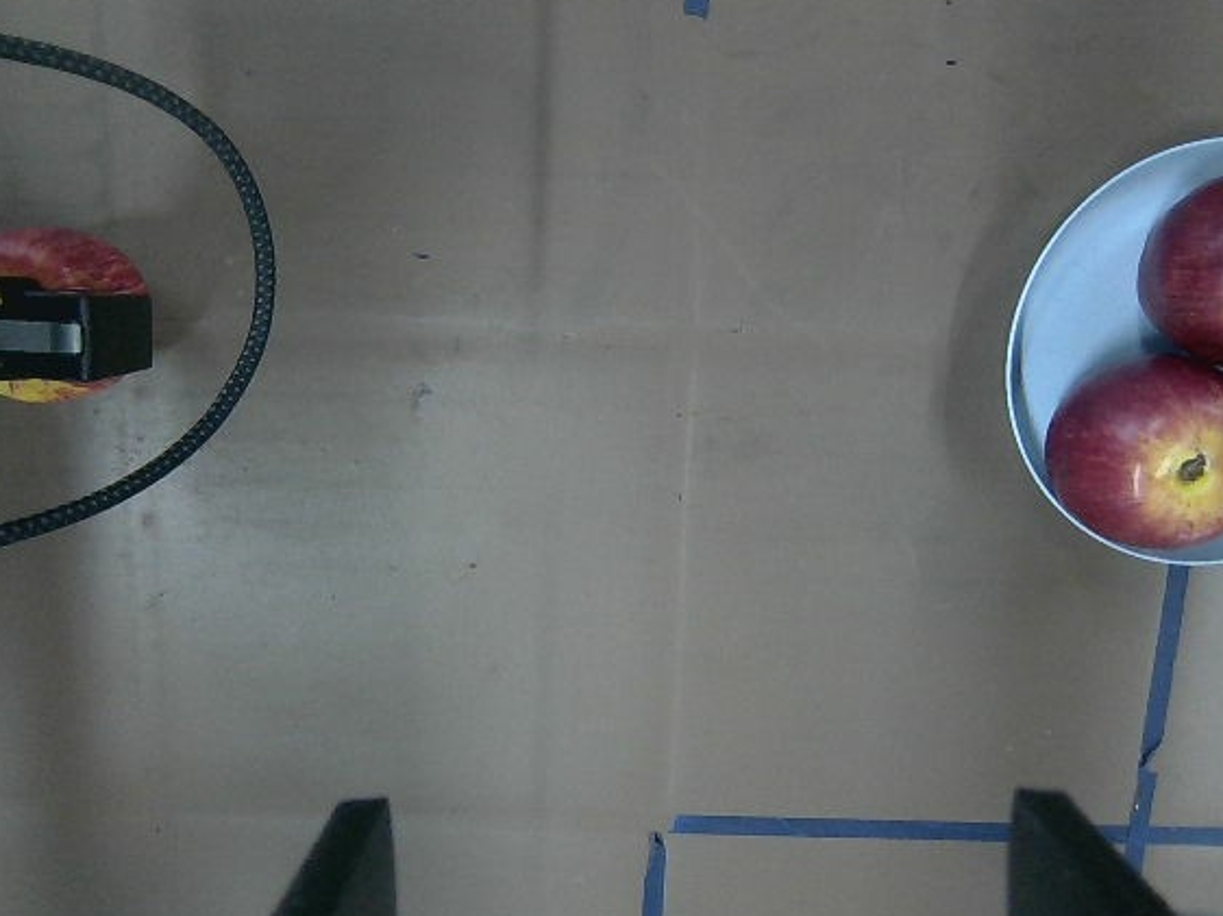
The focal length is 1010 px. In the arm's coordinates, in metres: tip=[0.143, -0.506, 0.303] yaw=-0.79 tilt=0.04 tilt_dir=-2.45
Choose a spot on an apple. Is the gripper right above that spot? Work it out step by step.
Apple: pixel (1160, 442)
Where the gripper would land: (651, 491)
Offset right in the picture: about 0.195 m
Offset up in the picture: about 0.029 m
Picture right, in the arm's axes = (cos(yaw), sin(yaw)) = (cos(-0.79), sin(-0.79)) = (0.704, -0.710)
Picture up, in the arm's axes = (-sin(yaw), cos(yaw)) = (0.710, 0.704)
Move = offset right * picture right + offset up * picture up = 0.195 * (0.704, -0.710) + 0.029 * (0.710, 0.704) = (0.158, -0.118) m
Target = tip + move = (0.143, -0.506) + (0.158, -0.118) = (0.301, -0.624) m
Distance to move = sqrt(0.158^2 + (-0.118)^2) = 0.197 m
Lined up (within 0.02 m)? 0.197 >= 0.02, so no
